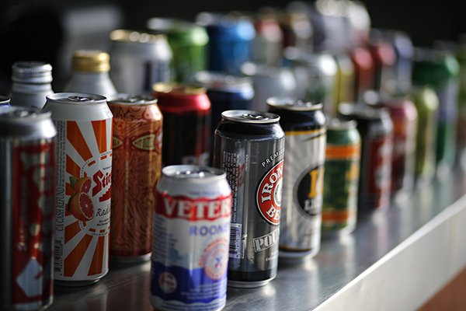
the silver can near (139,61) span across (cm) ... 7
the aluminum can near (81,186) estimated length (cm) ... 17
physically larger of the copper patterned can near (133,175), the green can near (340,178) ... copper patterned can
est. length of the dark gray can near (252,191) (cm) ... 16
distance from camera to the dark gray can near (252,191) (cm) ... 111
estimated 3D distance, the aluminum can near (81,186) to the dark gray can near (252,191) (cm) ... 16
